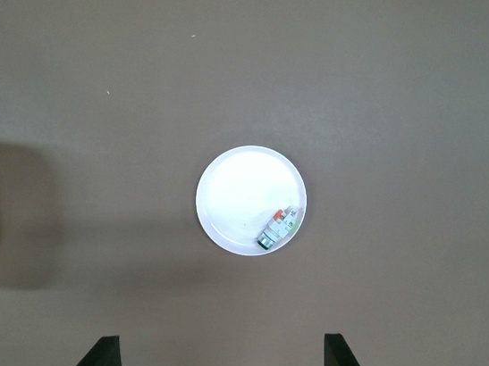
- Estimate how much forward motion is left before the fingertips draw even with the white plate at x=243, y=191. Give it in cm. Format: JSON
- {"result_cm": 43.6}
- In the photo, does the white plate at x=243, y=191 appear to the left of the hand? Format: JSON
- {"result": false}
